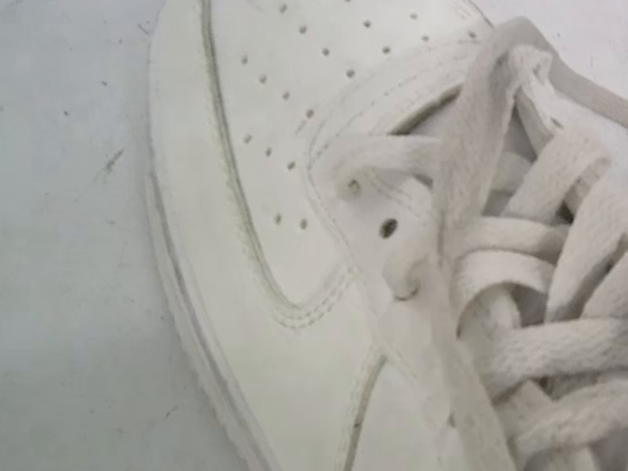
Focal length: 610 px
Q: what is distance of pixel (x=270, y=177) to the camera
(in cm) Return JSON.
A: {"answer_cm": 14.1}
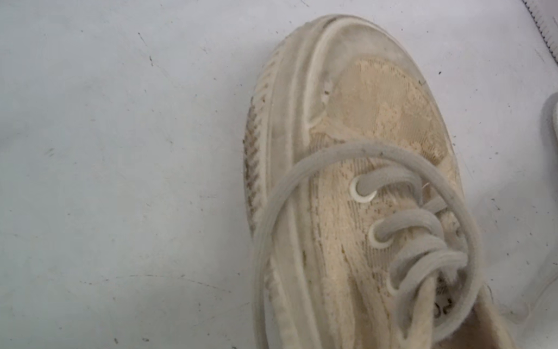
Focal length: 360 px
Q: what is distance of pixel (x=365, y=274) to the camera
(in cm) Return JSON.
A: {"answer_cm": 9.8}
